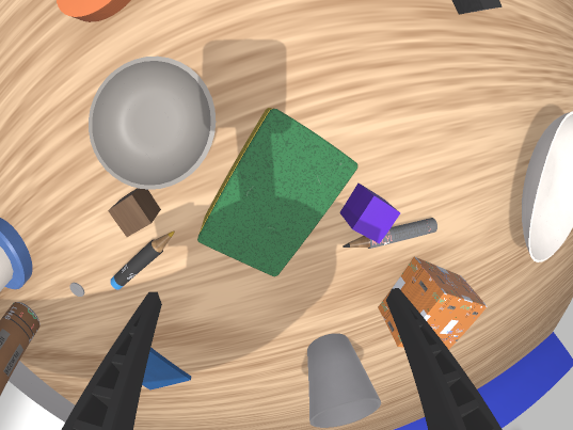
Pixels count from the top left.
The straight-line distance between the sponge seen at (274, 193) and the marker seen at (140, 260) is 125 mm.
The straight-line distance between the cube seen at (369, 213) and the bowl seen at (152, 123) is 163 mm.
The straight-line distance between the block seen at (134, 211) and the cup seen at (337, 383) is 229 mm.
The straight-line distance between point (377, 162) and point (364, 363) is 277 mm.
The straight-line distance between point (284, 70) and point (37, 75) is 195 mm.
